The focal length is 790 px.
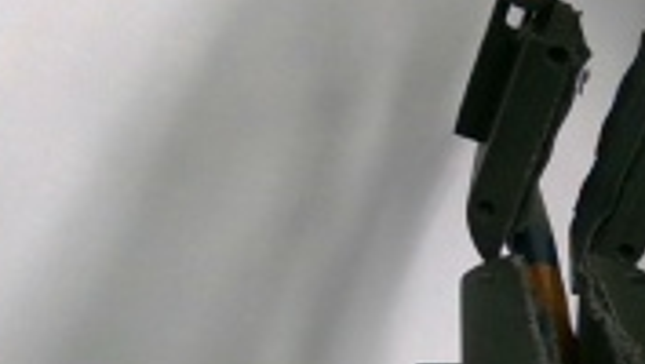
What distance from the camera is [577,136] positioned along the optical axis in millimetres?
257

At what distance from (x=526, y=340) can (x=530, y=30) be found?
0.165ft

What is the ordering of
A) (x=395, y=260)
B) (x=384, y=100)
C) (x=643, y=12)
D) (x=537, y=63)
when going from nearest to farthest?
(x=537, y=63) → (x=395, y=260) → (x=384, y=100) → (x=643, y=12)

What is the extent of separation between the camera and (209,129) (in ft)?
0.83

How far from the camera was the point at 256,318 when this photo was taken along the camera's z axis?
0.22 meters

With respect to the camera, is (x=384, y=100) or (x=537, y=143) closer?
(x=537, y=143)

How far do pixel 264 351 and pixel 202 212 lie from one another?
45 millimetres

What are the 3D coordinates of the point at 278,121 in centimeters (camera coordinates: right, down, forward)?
(-1.2, -1.8, 25.5)

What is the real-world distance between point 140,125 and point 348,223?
0.07 meters

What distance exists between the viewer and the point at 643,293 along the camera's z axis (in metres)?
0.09

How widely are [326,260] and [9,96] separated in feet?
0.34

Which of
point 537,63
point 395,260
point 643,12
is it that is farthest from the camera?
point 643,12

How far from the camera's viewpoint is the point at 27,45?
0.871ft

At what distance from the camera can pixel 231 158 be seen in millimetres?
248

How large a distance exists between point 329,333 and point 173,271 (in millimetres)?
46

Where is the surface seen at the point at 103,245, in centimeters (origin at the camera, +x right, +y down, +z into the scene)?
(-5.8, 1.8, 23.3)

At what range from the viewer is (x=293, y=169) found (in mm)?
247

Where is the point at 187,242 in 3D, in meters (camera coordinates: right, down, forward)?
(-0.037, 0.017, 0.234)

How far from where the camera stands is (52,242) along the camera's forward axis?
0.764 ft

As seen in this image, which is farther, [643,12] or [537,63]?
[643,12]

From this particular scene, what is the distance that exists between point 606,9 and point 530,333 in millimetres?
231

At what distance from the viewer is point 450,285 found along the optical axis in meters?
0.23
